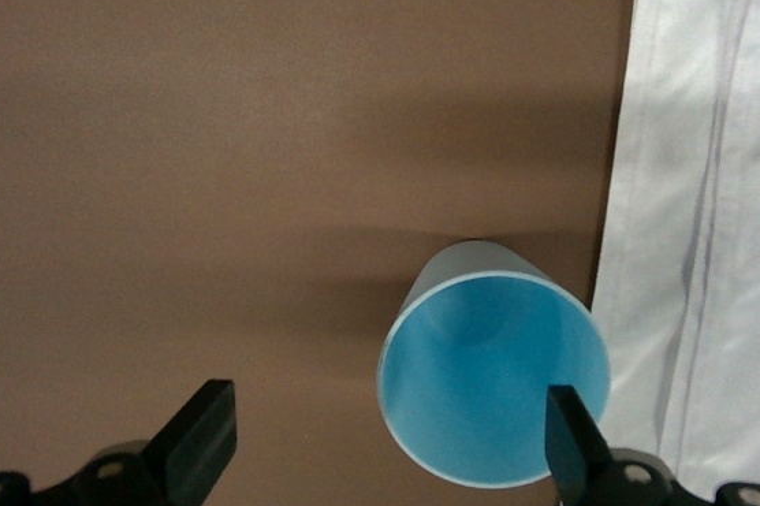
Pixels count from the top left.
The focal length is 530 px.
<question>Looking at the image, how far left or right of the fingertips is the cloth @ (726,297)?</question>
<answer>15.2 centimeters right</answer>
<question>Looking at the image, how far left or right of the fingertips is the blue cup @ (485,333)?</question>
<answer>3.9 centimeters right</answer>
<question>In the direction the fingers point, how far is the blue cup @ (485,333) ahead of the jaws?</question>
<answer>9.0 centimeters</answer>
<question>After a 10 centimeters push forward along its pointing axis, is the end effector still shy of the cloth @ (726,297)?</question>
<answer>no</answer>
